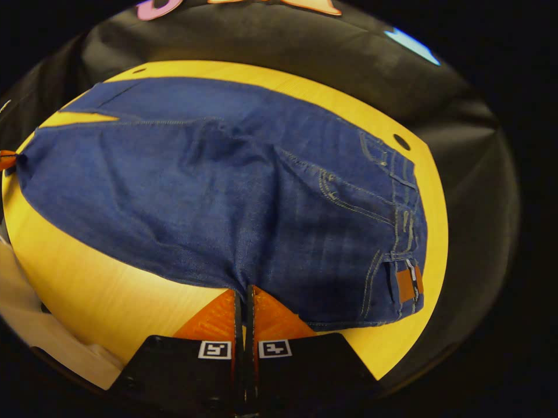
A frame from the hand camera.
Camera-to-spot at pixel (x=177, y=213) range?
~6.5 inches
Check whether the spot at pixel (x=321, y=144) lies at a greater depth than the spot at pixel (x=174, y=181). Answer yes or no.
yes
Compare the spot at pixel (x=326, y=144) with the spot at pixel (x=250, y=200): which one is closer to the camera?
the spot at pixel (x=250, y=200)
